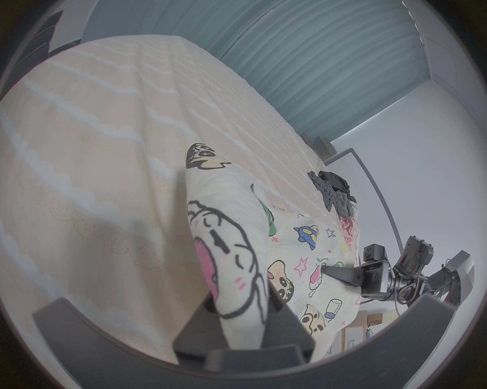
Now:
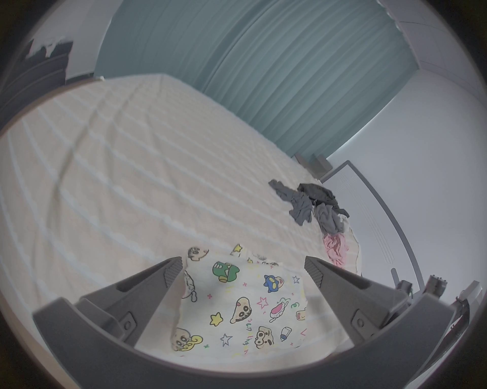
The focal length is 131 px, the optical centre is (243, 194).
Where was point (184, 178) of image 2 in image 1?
[280, 182]
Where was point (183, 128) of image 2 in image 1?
[244, 114]
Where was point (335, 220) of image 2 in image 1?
[348, 206]
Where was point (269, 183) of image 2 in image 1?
[308, 174]
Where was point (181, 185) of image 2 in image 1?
[282, 190]
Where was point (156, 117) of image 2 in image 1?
[217, 96]
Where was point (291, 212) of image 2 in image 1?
[324, 201]
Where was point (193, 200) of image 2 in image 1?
[293, 205]
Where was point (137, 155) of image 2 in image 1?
[238, 157]
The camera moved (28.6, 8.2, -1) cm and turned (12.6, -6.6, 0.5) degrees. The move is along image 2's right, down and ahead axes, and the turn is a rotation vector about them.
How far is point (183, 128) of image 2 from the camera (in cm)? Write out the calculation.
Same point in image 1: (244, 114)
Lens distortion: too large to triangulate
Depth ≈ 45.2 cm
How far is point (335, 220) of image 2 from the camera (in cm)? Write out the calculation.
Same point in image 1: (348, 206)
Lens distortion: too large to triangulate
Depth ≈ 64.6 cm
